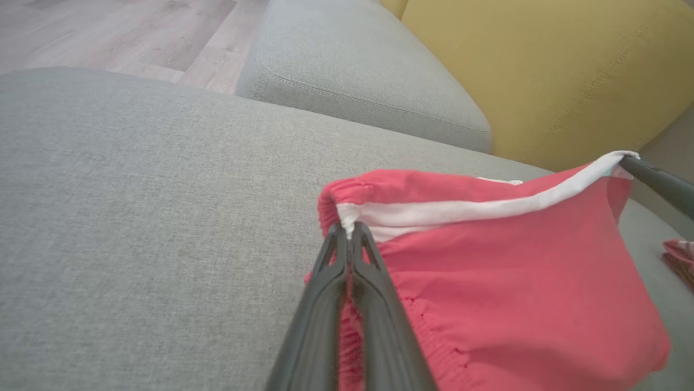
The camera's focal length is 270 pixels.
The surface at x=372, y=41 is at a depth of 68 cm.
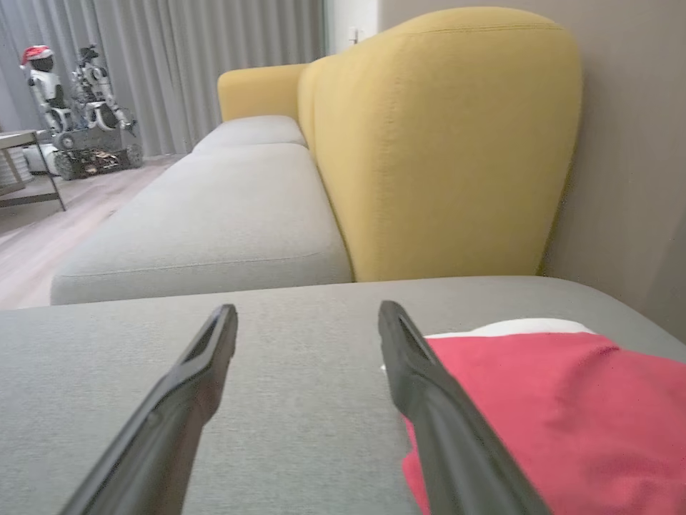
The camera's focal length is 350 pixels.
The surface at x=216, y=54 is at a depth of 327 cm.
